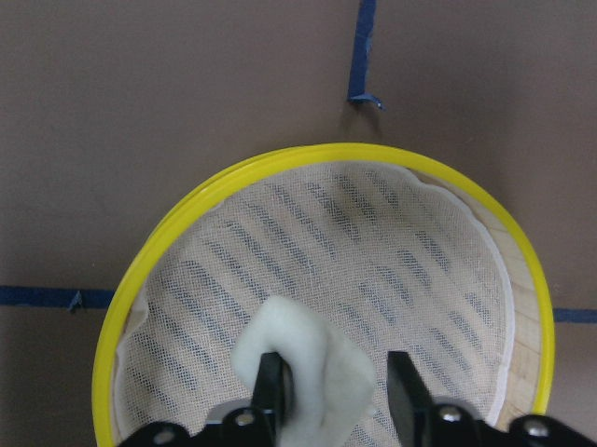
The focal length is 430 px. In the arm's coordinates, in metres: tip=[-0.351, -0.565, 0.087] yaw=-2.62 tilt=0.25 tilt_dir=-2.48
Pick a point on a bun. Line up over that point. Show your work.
Bun: pixel (322, 358)
Where the gripper would land: (329, 372)
Offset right in the picture: about -0.004 m
Offset up in the picture: about 0.007 m
Picture right, in the arm's axes = (cos(yaw), sin(yaw)) = (cos(-2.62), sin(-2.62)) = (-0.867, -0.498)
Picture up, in the arm's axes = (-sin(yaw), cos(yaw)) = (0.498, -0.867)
Move = offset right * picture right + offset up * picture up = -0.004 * (-0.867, -0.498) + 0.007 * (0.498, -0.867) = (0.007, -0.004) m
New position = tip + move = (-0.351, -0.565) + (0.007, -0.004) = (-0.344, -0.569) m
Length of the move = sqrt(0.007^2 + (-0.004)^2) = 0.008 m
Already lined up (within 0.02 m)? 0.008 < 0.02, so yes
